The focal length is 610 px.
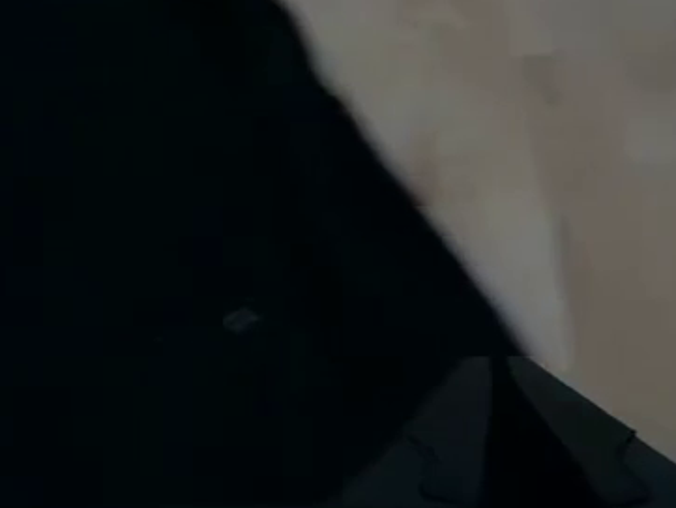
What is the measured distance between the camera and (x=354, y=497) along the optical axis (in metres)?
0.059

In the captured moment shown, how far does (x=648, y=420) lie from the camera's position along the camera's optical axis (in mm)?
212

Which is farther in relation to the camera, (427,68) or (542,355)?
(427,68)

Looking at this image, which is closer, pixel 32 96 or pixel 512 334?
pixel 32 96

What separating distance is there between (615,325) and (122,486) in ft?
0.579

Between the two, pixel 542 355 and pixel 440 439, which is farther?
pixel 542 355

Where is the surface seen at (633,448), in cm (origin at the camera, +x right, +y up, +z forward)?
(3.4, -2.3, 6.5)

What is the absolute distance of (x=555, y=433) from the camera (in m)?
0.070

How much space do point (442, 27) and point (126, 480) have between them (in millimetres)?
216

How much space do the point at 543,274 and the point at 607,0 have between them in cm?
14.0

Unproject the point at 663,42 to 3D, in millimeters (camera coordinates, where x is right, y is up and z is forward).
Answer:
(150, 98, 263)

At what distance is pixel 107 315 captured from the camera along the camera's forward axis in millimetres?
167

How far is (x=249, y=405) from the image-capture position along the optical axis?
0.154 metres

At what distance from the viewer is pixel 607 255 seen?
233 millimetres

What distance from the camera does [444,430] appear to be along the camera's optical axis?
73 mm

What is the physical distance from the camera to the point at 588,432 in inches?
2.76

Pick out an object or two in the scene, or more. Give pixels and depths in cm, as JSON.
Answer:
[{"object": "black cloth", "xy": [115, 257], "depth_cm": 17.1}]

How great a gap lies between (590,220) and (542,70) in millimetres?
72
